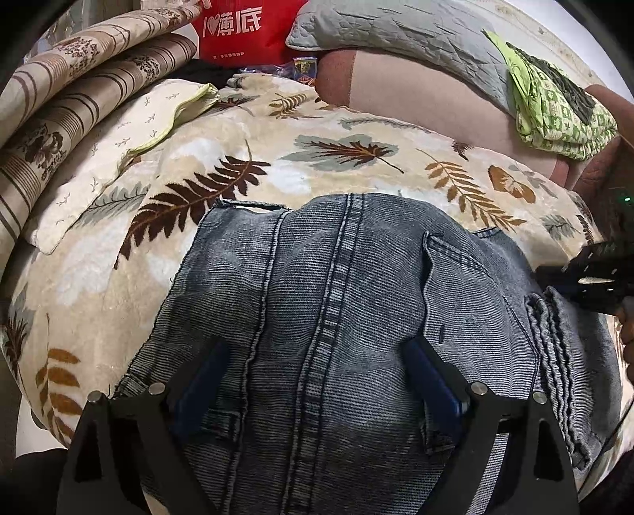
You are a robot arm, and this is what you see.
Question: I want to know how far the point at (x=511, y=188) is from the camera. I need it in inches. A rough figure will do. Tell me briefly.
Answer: About 12 in.

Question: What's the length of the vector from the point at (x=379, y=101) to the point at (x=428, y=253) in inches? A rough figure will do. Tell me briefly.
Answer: Approximately 21 in.

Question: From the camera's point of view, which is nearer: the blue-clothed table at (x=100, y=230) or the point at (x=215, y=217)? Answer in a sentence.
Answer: The camera can't see the blue-clothed table from here.

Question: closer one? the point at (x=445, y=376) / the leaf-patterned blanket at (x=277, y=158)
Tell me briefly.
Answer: The point at (x=445, y=376), by the look of it.

